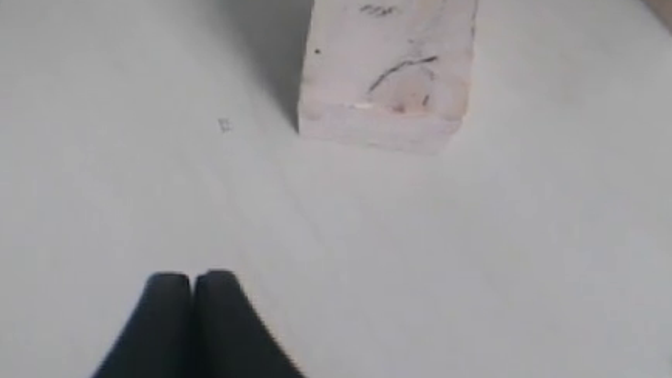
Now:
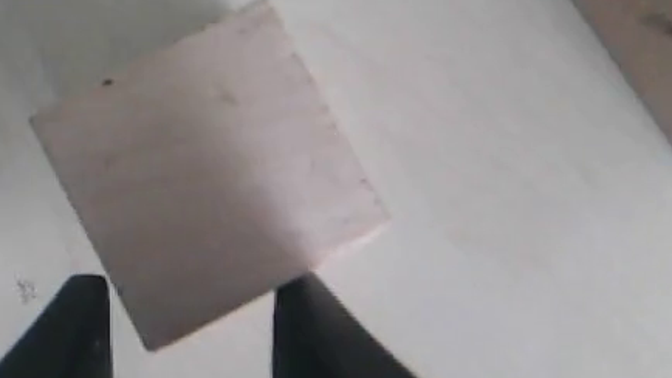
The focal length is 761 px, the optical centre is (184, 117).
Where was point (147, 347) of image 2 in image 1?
[320, 85]
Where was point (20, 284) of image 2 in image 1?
[220, 120]
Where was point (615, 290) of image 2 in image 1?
[630, 118]
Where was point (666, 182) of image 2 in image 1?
[661, 48]
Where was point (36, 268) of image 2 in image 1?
[230, 113]
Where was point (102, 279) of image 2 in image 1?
on the gripper
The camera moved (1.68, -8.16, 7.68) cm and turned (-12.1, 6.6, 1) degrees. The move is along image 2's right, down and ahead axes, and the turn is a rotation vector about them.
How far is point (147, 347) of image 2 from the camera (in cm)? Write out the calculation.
Same point in image 1: (320, 85)
Lens distortion: small
Corrected for the turn = (320, 85) rotated by (12.1, -6.6, -1) degrees = (232, -80)
Shift in y = -80 - 347 = -427 px
Pixels from centre = -80 - 117 = -197 px
Depth = (focal length * move down - pixels from centre * move ahead) / shift = (761 * (-8.16) - (-197) * 7.68) / (-427) = (-6209.76 - (-1512.96)) / (-427) = -4696.8 / (-427) = 11.0 cm
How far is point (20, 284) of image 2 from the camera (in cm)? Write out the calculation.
Same point in image 1: (220, 120)
Lens distortion: small
Corrected for the turn = (220, 120) rotated by (12.1, -6.6, -1) degrees = (130, -43)
Shift in y = -43 - 284 = -327 px
Pixels from centre = -43 - 117 = -160 px
Depth = (focal length * move down - pixels from centre * move ahead) / shift = (761 * (-8.16) - (-160) * 7.68) / (-327) = (-6209.76 - (-1228.8)) / (-327) = -4980.96 / (-327) = 15.2 cm
